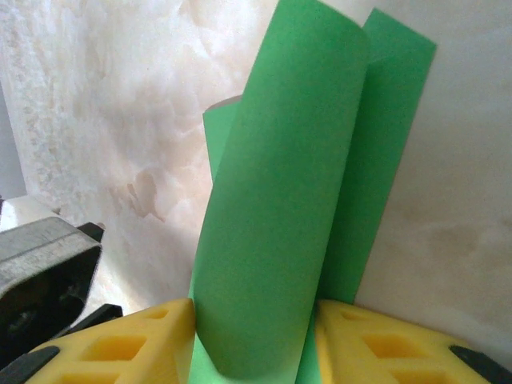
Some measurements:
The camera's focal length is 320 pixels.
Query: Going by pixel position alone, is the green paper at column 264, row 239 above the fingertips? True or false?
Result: True
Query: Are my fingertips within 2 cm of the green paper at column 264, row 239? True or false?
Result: False
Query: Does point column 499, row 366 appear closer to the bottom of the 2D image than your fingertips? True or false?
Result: True
